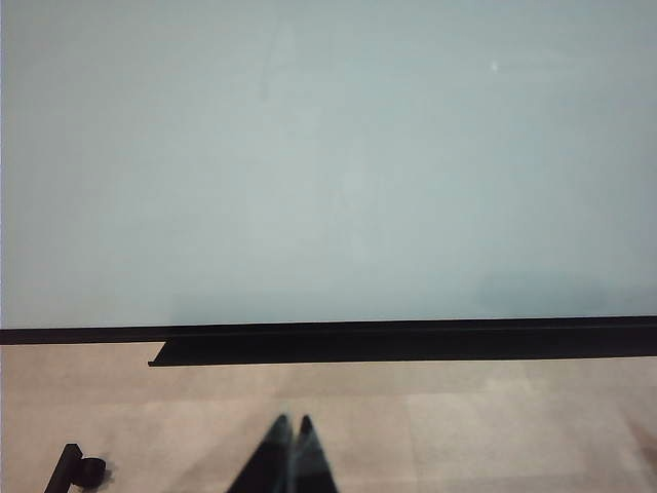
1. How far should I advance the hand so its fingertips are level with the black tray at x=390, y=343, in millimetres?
263 mm.
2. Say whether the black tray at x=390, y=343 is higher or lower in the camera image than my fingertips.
Higher.
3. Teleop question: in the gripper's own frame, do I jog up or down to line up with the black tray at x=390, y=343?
Down.
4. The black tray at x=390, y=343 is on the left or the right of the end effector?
Right.
